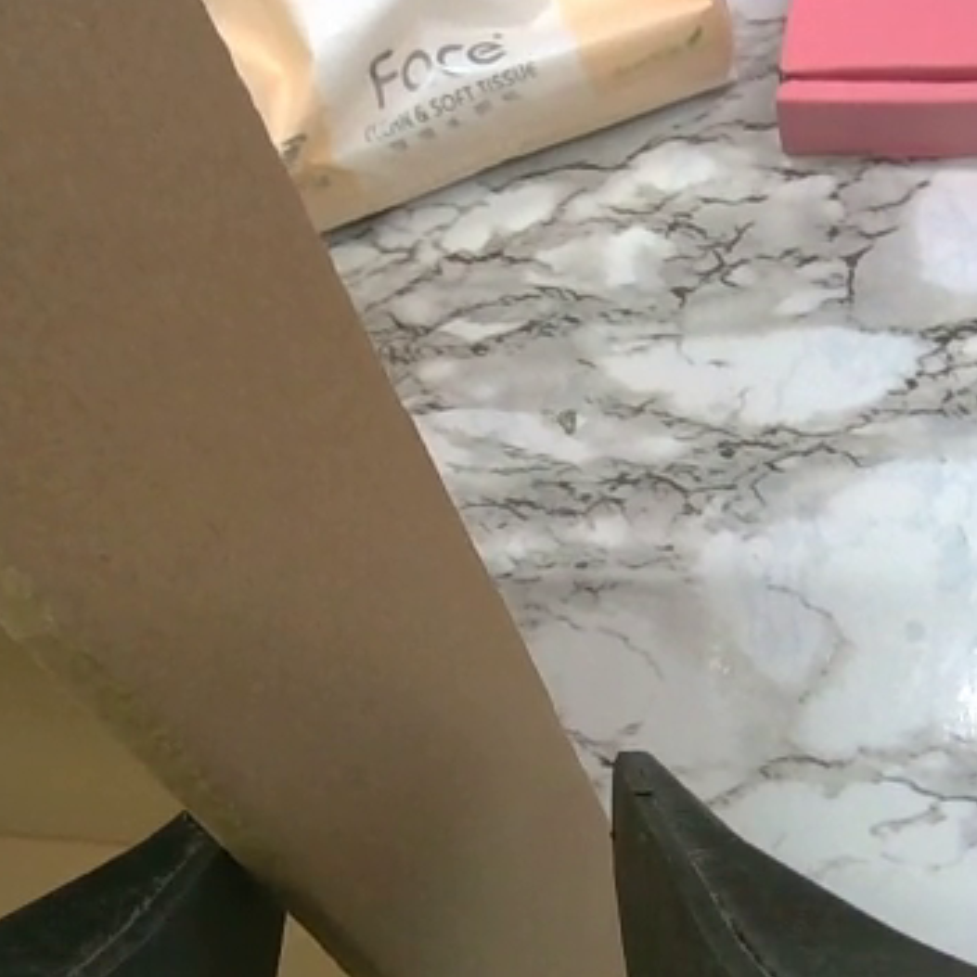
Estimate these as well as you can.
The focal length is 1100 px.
Is the paper box at [26, 519] left or right of the gripper, and by how much? I need it in centimeters. A rough figure will do. Use a full sentence. The TCP must translate sideways to align with the paper box at [26, 519], by 3 centimetres to the left.
Is the pink box at [911, 59] left or right of the gripper, and by how much? I need it in centimeters. A rough figure will do. Use a full sentence. The TCP must translate sideways to align with the pink box at [911, 59], by 10 centimetres to the right.
How much farther forward along the tool axis is the pink box at [911, 59] than the fingertips? I need it in centimeters. A rough figure will do. Use a full sentence. Depth-wise, along the approach, the pink box at [911, 59] lies in front of the fingers by 17 centimetres.
